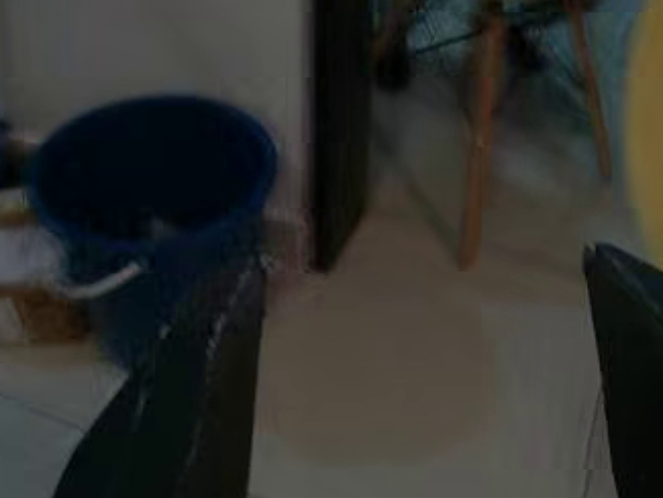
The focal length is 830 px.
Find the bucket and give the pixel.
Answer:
(151, 192)

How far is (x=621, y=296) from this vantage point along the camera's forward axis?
0.10 metres

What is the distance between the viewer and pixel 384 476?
965 millimetres

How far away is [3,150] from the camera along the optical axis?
1232 mm

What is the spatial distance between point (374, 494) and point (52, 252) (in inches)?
18.80

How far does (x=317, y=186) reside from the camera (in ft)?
3.59

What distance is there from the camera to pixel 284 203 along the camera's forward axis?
112.6 centimetres

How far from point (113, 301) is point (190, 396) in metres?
0.89

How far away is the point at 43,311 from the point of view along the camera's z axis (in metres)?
1.03

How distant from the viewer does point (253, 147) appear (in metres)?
1.00

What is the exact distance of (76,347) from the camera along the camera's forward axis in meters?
1.07

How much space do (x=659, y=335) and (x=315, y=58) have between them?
0.91m

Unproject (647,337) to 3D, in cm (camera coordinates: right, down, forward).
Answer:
(3.4, 0.9, 8.9)

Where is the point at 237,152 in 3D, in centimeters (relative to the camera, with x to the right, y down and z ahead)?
(-11.5, -12.1, 103.2)
